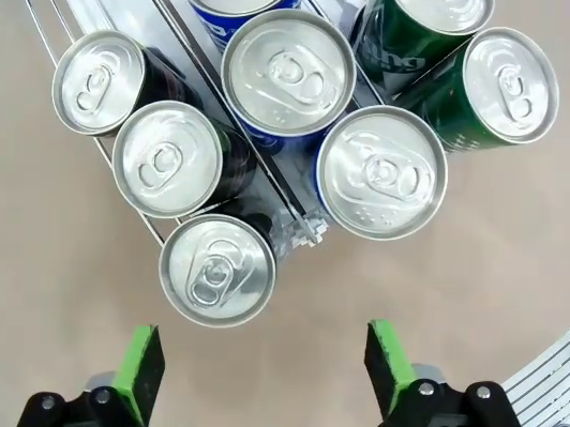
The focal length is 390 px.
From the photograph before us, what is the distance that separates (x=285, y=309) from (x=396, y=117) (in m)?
0.197

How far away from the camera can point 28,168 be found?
0.290m

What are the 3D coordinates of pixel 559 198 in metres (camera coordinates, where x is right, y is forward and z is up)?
(0.246, 0.284, 0.013)

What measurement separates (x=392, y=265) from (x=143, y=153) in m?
0.208

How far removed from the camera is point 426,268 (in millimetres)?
292

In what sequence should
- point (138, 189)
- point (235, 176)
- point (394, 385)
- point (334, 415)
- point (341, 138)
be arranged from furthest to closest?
point (334, 415), point (235, 176), point (138, 189), point (341, 138), point (394, 385)

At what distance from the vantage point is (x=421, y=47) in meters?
0.158

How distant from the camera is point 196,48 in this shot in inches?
10.79

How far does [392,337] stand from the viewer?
0.428ft

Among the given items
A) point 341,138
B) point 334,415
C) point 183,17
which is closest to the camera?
point 341,138

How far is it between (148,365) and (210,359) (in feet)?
0.645

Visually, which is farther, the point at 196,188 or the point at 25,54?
the point at 25,54

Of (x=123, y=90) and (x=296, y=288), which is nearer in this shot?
(x=123, y=90)

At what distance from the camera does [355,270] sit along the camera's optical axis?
293 millimetres

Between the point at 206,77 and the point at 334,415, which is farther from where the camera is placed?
the point at 334,415

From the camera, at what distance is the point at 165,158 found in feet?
0.532

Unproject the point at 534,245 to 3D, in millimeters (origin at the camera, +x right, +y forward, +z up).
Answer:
(218, 289, -28)

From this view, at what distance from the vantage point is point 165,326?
301mm

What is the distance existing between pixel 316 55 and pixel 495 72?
0.078m

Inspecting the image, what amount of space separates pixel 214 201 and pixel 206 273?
0.040 meters

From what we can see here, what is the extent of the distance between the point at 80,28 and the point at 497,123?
321mm

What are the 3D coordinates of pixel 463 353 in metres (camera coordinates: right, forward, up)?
(0.158, 0.299, -0.123)

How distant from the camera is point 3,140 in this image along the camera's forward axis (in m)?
0.288
